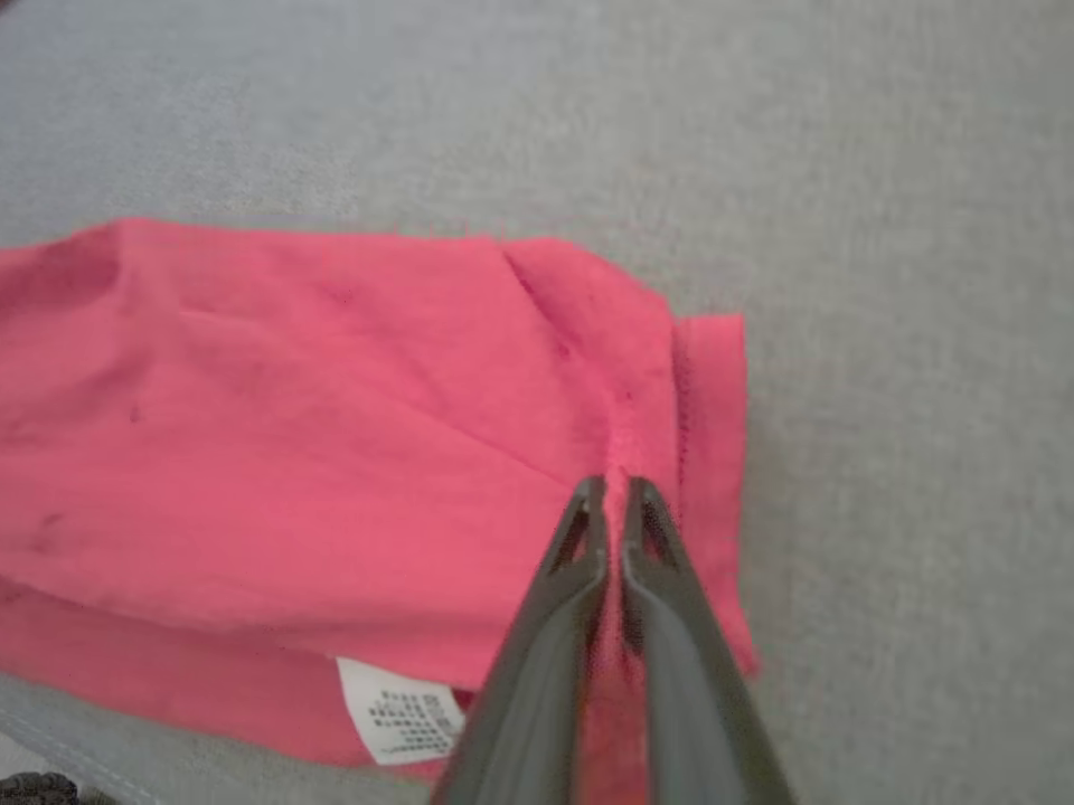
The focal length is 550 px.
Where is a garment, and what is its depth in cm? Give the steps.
Pixel: (283, 415)
Opposite edges: (310, 760), (335, 235)
Size in pixels = √((335 − 310)² + (760 − 235)²) = 526 px
Real size ≈ 15.5 cm
Distance from the camera = focal length × real size ÷ size in pixels = 550 × 15.5 ÷ 526 = 16.2 cm
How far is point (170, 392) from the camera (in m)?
0.172
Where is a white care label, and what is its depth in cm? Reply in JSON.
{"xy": [402, 712], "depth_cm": 14.7}
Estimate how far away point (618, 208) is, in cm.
16.2
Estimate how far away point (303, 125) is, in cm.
17.9
